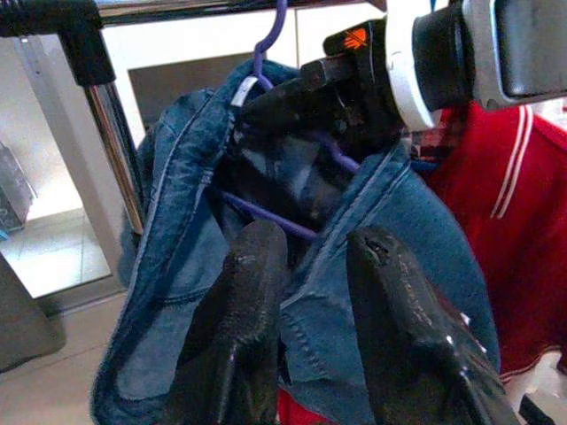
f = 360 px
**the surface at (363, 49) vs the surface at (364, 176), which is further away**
The surface at (364, 176)

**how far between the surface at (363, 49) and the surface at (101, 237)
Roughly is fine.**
101cm

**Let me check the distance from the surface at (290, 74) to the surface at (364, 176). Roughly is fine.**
10cm

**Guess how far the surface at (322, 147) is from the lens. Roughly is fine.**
25cm

